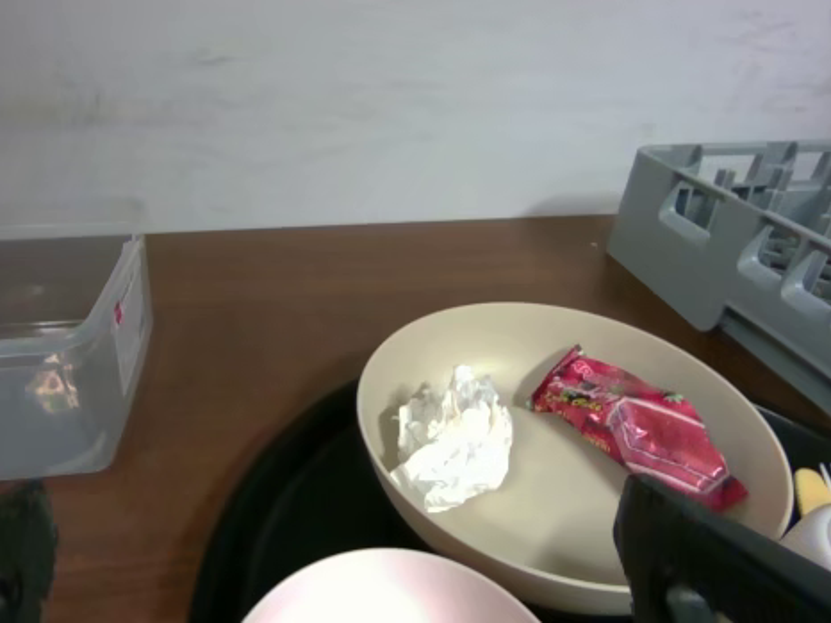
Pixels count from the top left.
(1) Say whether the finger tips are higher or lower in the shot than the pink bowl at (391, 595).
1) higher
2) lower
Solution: 1
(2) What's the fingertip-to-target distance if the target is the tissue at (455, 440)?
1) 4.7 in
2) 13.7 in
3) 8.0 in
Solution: 3
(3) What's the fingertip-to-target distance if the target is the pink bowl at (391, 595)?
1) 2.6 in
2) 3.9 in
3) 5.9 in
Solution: 3
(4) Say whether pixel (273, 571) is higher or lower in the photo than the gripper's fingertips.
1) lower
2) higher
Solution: 1
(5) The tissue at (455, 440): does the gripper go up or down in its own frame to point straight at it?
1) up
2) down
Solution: 2
